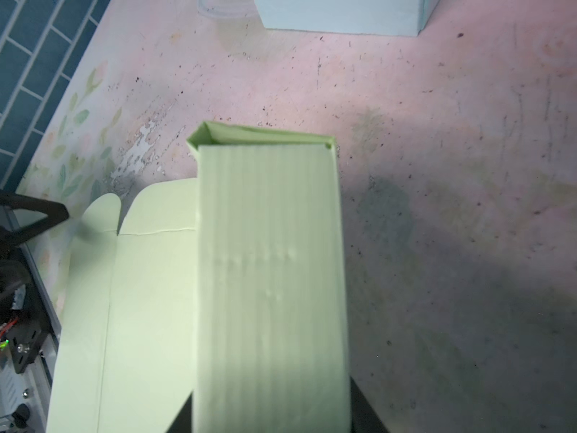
Q: Guess how far the spot at pixel <434, 278> is from the lens.
A: 14.3 cm.
Q: How far would I have to move to get from the spot at pixel <445, 272> to the spot at pixel <546, 173> in a straight line?
A: 6.8 cm.
Q: Please verify whether the lens is less than 30 cm from the spot at pixel <445, 272>. Yes or no?
A: Yes.
Q: How far away from the viewer does the spot at pixel <546, 173> sit?
A: 13.7 cm.
Q: Tell me the distance between the spot at pixel <529, 275> and the spot at pixel <510, 201>.
A: 3.6 cm.
Q: Estimate depth: the spot at pixel <510, 201>.
A: 14.0 cm.
